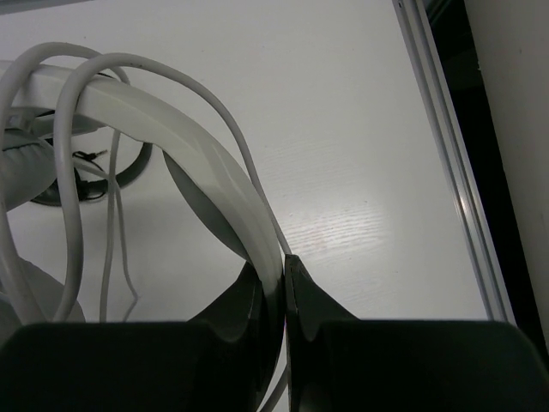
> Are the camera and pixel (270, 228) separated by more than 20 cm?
Nope
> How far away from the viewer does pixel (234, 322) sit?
Approximately 7.7 cm.
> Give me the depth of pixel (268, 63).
45.0 cm.
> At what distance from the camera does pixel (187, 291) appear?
Its depth is about 40.6 cm.
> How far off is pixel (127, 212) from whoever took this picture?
Maybe 41.4 cm.
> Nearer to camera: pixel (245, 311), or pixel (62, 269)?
Closer: pixel (245, 311)
